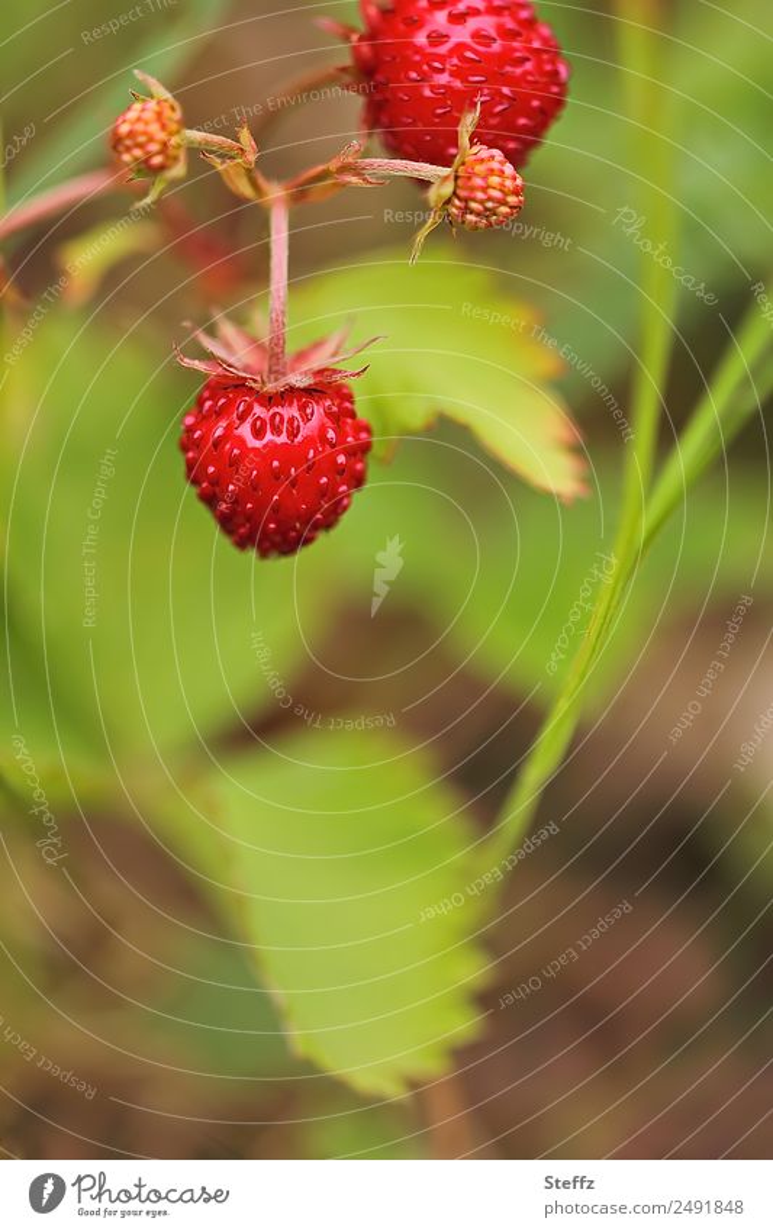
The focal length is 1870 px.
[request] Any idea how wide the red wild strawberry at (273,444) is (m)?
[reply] About 0.011 m.
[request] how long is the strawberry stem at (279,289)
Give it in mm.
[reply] About 11 mm.
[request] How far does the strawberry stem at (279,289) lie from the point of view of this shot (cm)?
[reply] About 11.1 cm.
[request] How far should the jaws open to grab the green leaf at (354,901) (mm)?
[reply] About 19 mm.
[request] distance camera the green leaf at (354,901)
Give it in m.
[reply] About 0.156 m.
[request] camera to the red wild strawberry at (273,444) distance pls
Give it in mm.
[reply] About 115 mm.
